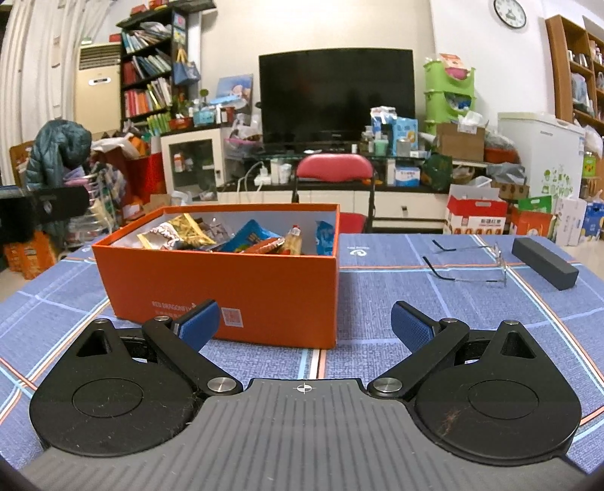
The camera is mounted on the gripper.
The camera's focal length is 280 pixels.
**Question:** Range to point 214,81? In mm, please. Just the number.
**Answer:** 2000

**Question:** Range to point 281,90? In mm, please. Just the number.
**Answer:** 1683

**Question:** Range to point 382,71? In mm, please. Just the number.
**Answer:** 1518

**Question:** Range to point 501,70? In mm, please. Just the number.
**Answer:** 1561

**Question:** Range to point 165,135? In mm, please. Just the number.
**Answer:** 1671

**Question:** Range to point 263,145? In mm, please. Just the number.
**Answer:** 1803

